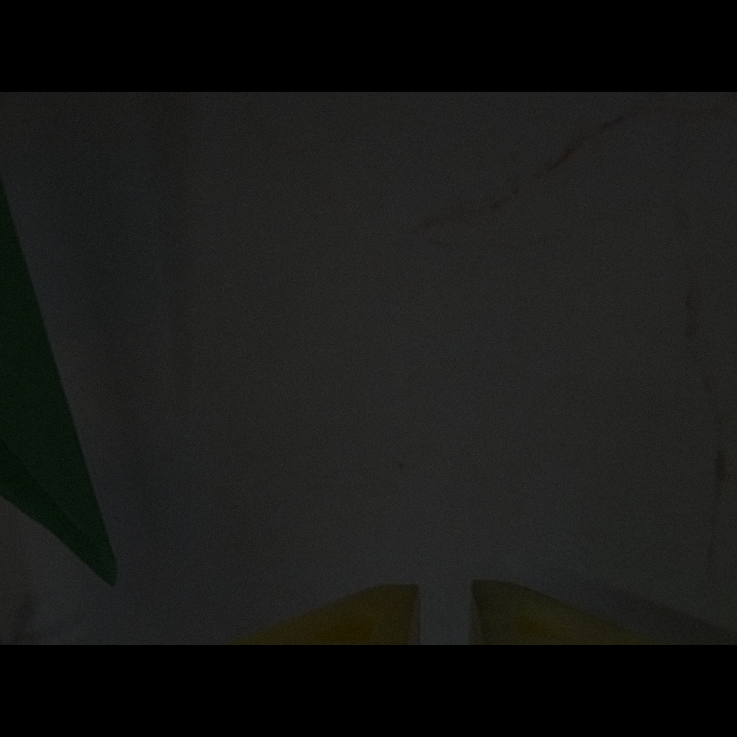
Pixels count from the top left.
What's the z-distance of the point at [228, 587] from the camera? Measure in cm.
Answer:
19
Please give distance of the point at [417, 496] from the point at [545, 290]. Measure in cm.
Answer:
4
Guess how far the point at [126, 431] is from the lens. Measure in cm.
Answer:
21
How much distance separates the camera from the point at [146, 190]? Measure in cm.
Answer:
16
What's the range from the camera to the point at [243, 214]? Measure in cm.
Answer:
13
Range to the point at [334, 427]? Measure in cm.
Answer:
13
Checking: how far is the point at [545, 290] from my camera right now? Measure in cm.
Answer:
9
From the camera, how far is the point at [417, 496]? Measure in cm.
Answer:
12
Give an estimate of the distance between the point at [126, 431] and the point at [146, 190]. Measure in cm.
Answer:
7
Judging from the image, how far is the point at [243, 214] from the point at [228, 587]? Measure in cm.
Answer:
9
